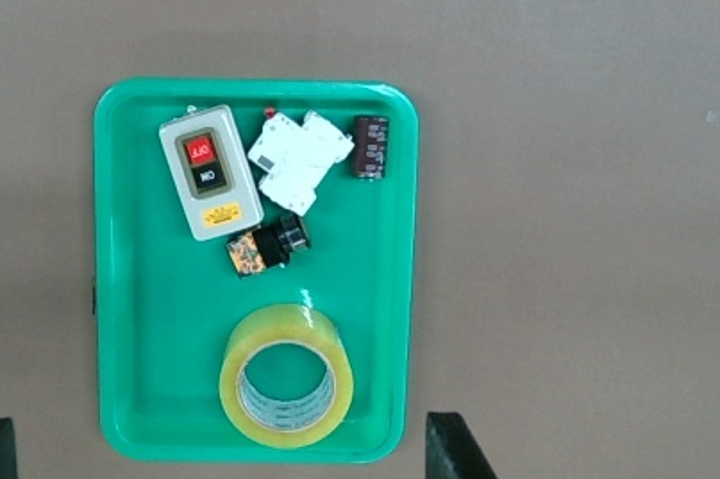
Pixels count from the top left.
[request] How wide does the hand have to open to take the tape seen at 276,422?
[reply] 107 millimeters.
[request] The green tray less wide than 500 millimeters? (Y/N)
[reply] Y.
